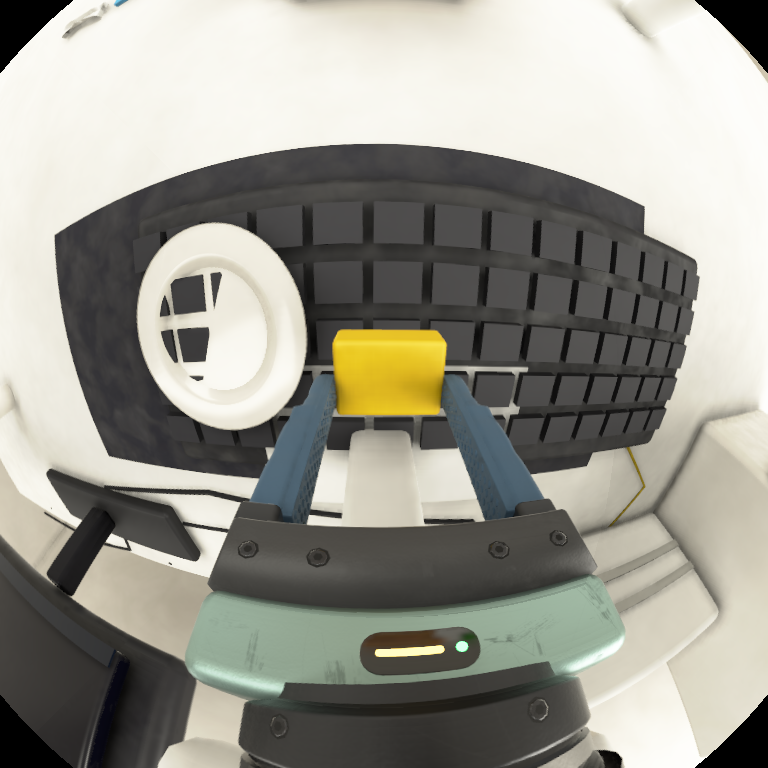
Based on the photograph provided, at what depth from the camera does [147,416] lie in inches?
12.63

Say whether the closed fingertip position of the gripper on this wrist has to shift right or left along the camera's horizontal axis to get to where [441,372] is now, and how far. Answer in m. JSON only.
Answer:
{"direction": "right", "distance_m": 0.028}

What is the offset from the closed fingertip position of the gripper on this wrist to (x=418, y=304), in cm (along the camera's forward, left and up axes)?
(8.4, -2.7, 7.1)

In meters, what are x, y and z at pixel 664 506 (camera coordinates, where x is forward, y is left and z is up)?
(0.430, -0.653, -0.285)

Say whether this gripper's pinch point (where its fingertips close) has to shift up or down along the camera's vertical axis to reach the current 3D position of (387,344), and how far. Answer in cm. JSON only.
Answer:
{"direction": "up", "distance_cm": 2.2}

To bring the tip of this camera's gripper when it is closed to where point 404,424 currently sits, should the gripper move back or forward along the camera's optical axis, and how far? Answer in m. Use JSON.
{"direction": "forward", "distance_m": 0.123}

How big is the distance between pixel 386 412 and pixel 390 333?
0.044m

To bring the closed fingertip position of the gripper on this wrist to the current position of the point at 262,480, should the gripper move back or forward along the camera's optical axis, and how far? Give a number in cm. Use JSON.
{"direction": "back", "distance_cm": 8.4}

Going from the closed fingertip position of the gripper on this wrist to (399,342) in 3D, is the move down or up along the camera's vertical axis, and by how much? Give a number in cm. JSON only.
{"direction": "up", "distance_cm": 2.3}

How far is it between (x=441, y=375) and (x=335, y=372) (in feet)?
0.187

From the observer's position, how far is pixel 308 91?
0.180 metres

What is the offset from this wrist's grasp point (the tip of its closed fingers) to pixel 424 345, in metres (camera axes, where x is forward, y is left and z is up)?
(-0.017, -0.018, 0.022)

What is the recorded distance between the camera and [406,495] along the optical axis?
0.212m

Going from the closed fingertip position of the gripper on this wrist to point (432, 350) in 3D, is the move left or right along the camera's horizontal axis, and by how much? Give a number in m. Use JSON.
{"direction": "right", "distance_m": 0.022}

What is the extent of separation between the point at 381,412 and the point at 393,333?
0.045m

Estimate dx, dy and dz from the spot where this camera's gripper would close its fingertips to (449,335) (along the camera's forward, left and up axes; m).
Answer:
(0.086, -0.055, 0.045)

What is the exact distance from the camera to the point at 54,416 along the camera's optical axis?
1.061 feet

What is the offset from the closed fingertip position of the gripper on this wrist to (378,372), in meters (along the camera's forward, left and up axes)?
(-0.011, 0.006, 0.008)

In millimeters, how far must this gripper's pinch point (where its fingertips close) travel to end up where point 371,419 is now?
136

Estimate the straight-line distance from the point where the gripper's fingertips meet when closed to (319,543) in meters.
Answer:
0.119
